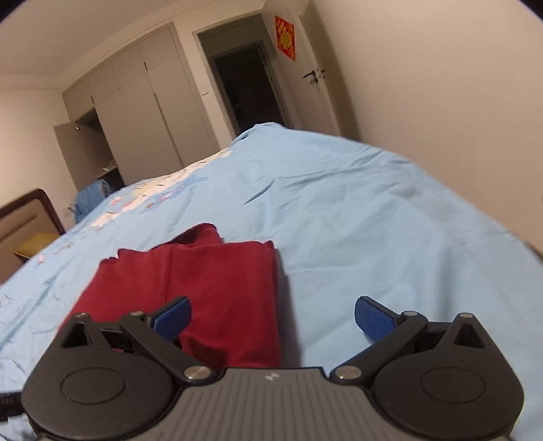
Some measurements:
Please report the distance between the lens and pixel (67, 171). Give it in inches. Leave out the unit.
93.8
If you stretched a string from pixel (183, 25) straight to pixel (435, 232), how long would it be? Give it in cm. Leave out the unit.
336.5
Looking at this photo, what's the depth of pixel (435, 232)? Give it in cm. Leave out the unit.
17.3
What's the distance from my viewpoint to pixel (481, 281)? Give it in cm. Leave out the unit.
12.4
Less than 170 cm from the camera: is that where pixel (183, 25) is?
No
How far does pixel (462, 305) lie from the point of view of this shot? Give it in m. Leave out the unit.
0.116
